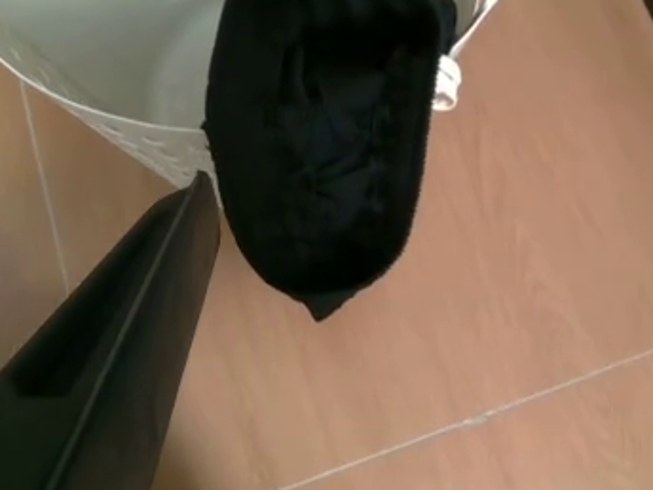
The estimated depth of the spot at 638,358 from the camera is 699 millimeters.
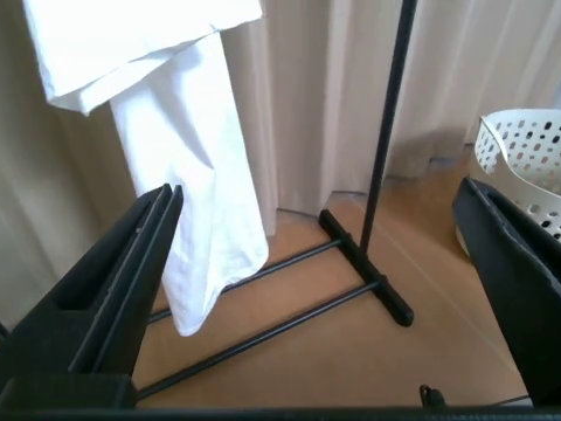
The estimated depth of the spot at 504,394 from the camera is 771 millimeters.
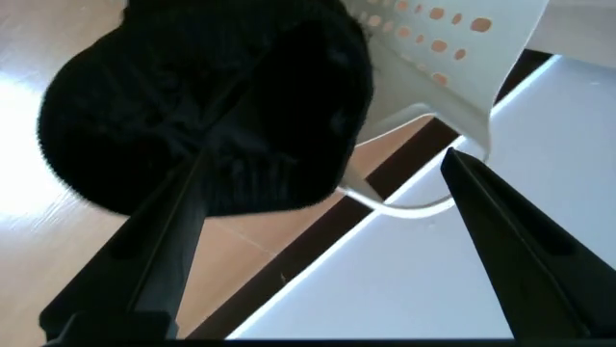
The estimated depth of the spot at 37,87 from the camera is 460 millimeters.
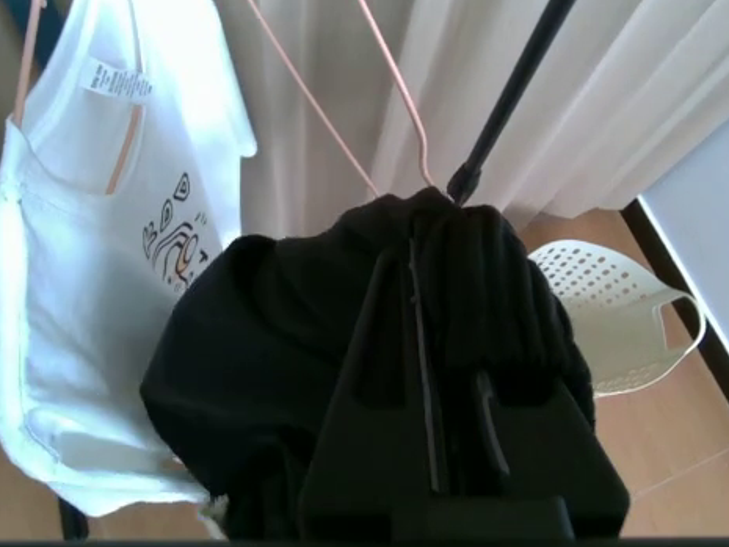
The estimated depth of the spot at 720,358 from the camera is 1430 millimeters.
